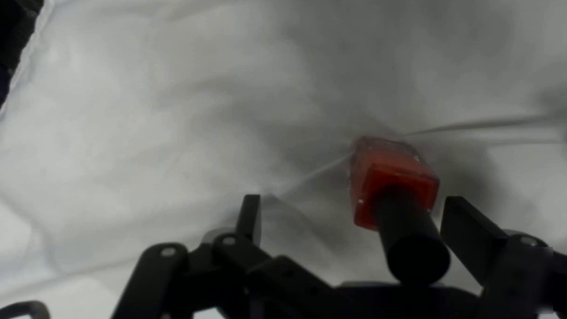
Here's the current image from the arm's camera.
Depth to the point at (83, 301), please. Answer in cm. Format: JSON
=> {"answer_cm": 22.1}
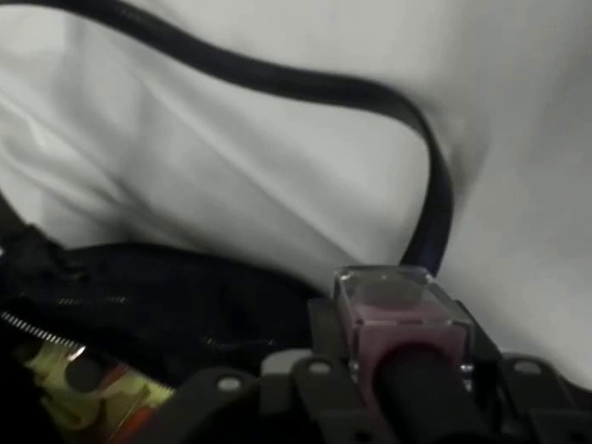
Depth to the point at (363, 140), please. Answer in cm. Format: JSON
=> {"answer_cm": 28.8}
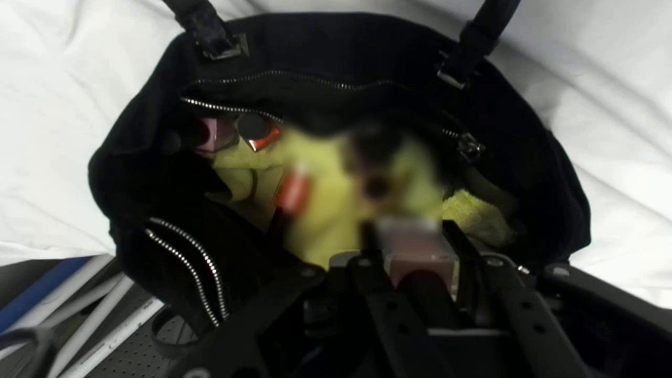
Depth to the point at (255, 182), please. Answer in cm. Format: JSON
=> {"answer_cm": 32.8}
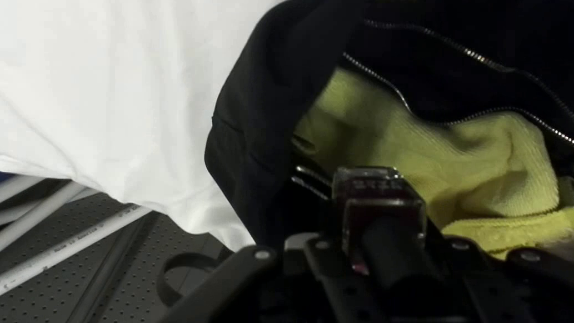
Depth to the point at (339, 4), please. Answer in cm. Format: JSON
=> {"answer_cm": 18.2}
